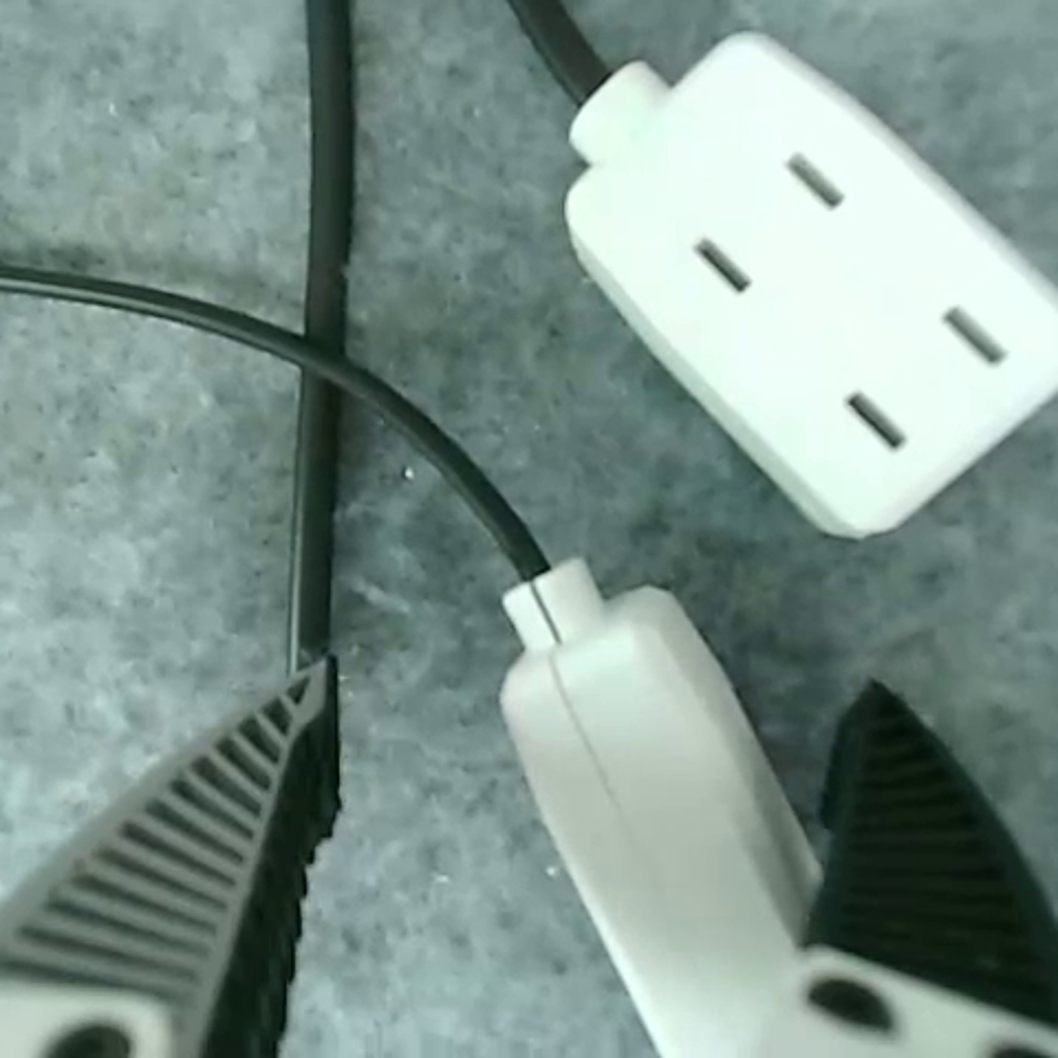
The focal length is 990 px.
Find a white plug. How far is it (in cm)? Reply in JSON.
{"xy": [818, 287], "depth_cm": 9.9}
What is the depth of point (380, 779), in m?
0.135
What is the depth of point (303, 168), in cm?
12.7
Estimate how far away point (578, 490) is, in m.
0.127
